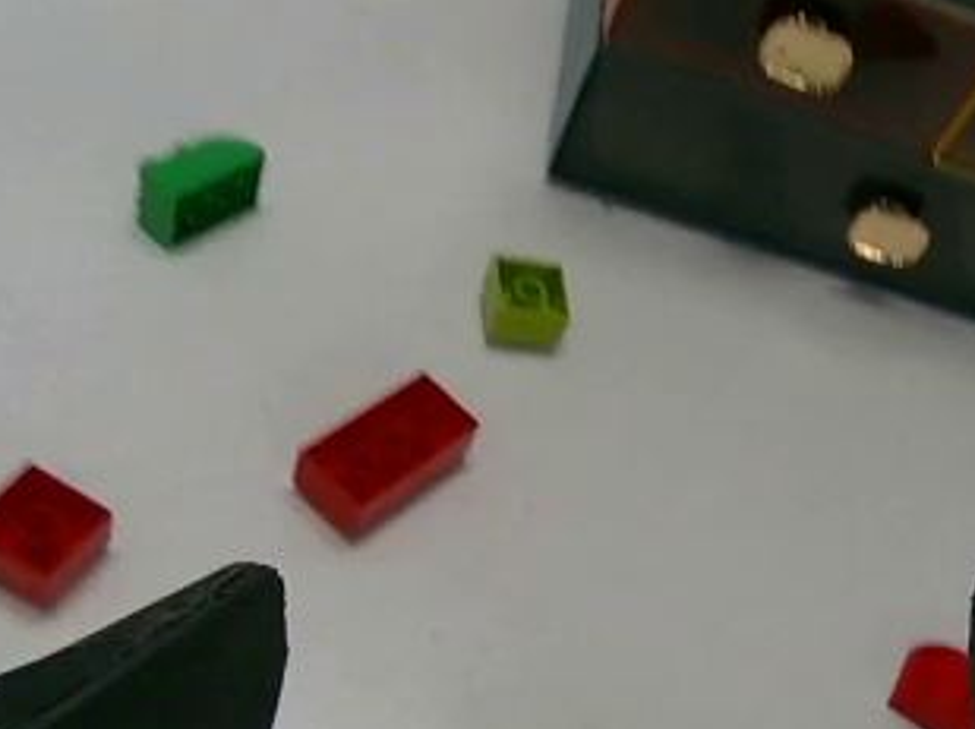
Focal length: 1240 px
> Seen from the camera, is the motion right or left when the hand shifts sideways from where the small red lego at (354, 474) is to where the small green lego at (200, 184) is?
Left
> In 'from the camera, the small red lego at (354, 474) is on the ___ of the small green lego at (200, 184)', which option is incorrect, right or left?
Left
